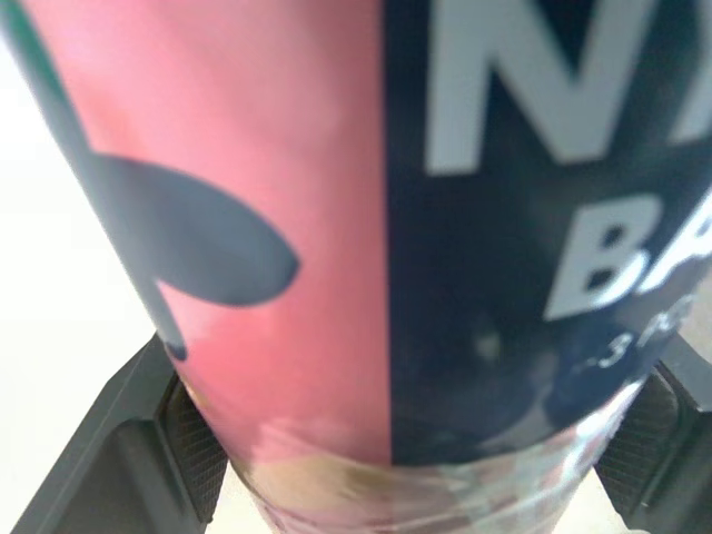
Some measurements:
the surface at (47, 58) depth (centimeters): 3.8
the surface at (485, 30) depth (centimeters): 3.2
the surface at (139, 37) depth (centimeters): 3.3
